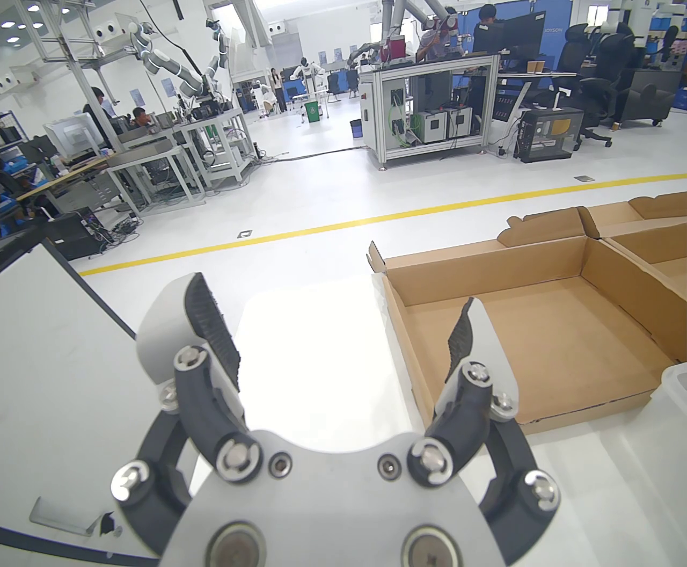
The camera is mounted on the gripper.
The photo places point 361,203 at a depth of 2.37 m.
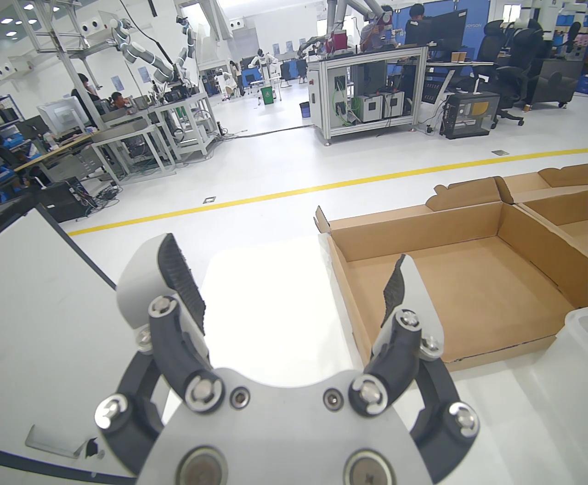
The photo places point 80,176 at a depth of 3.03 m.
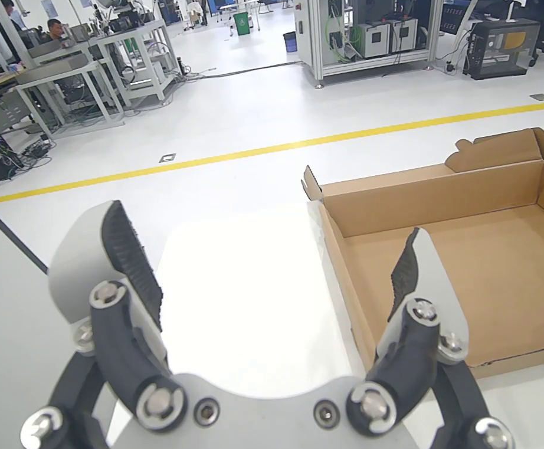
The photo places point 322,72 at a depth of 2.84 m.
